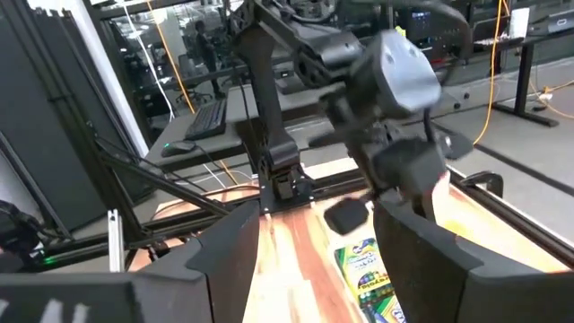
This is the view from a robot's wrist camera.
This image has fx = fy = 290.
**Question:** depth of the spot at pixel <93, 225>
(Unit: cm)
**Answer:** 255.4

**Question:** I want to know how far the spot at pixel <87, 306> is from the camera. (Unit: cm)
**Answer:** 3.5

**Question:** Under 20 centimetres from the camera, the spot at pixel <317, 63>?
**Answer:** no

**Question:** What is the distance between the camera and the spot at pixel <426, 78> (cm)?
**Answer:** 28.0

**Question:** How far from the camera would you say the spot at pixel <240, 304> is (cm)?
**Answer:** 8.2

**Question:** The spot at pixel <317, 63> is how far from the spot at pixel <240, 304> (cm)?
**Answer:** 31.6

